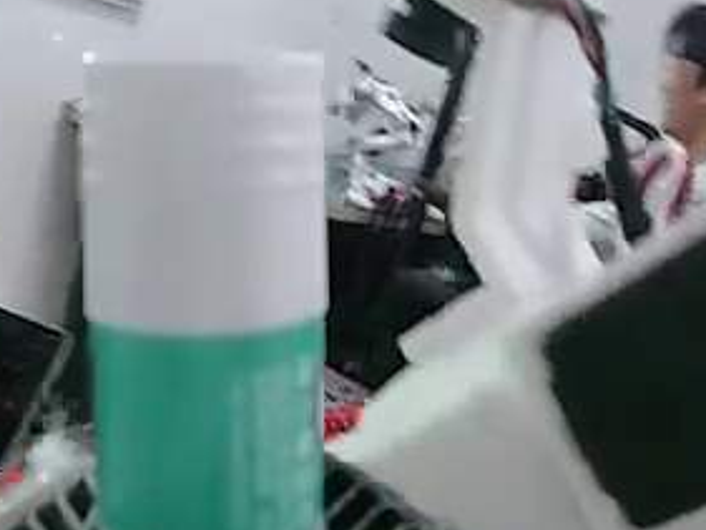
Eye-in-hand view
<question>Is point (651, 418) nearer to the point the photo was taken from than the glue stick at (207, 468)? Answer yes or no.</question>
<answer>no</answer>
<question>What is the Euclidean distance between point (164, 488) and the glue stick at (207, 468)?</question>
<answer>I'd say 4 mm.</answer>
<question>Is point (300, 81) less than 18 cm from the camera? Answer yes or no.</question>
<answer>yes</answer>
